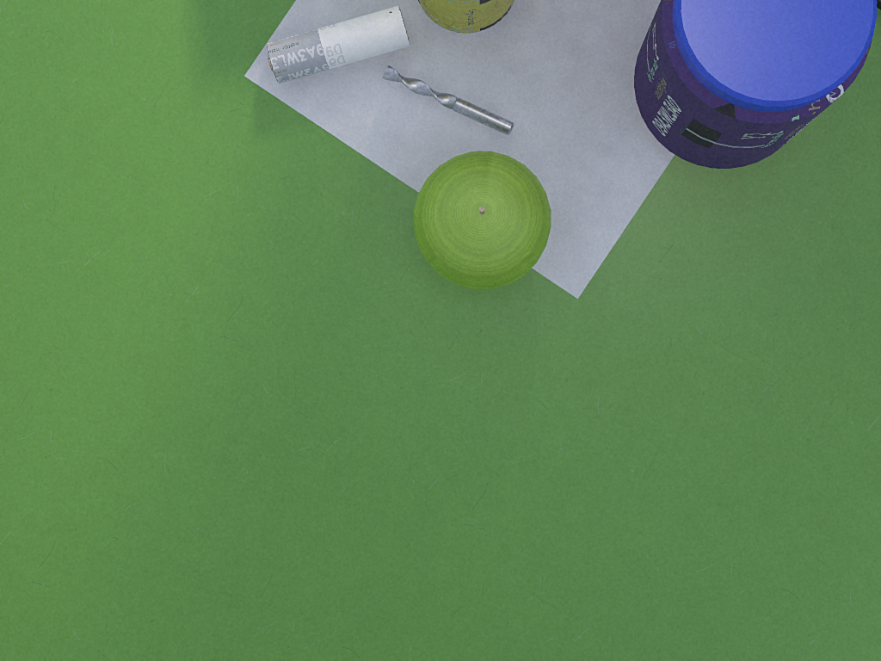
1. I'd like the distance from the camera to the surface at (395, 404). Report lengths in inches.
approx. 29.1 in
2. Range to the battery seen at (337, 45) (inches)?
approx. 28.7 in
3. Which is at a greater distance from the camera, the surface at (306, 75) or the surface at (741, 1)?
the surface at (306, 75)
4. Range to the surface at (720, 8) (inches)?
approx. 23.5 in
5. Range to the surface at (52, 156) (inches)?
approx. 29.6 in
